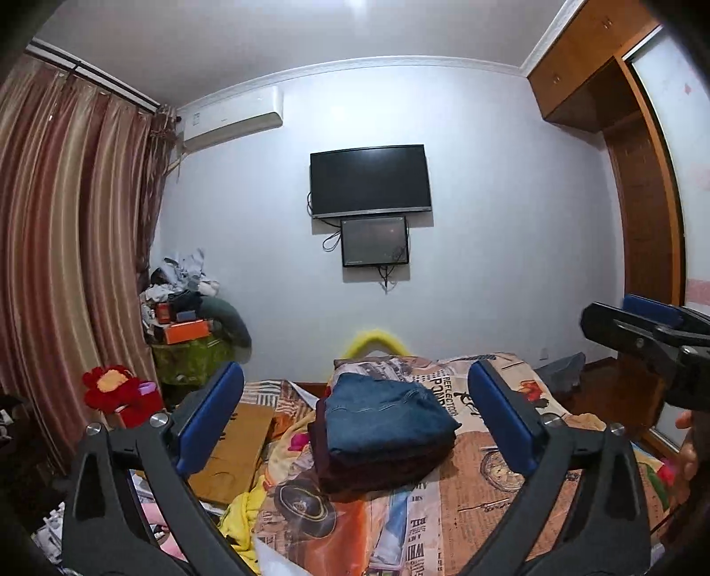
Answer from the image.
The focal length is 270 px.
lens-to-bed at 488,501 distance: 306 mm
farther one between the spot at 455,496 and the spot at 530,321: the spot at 530,321
which nearer the spot at 299,56 or the spot at 426,510: the spot at 426,510
the spot at 506,424 depth value: 86 mm
range the spot at 299,56 to the bed at 488,501: 2395 mm
estimated depth of the spot at 451,458: 442 mm
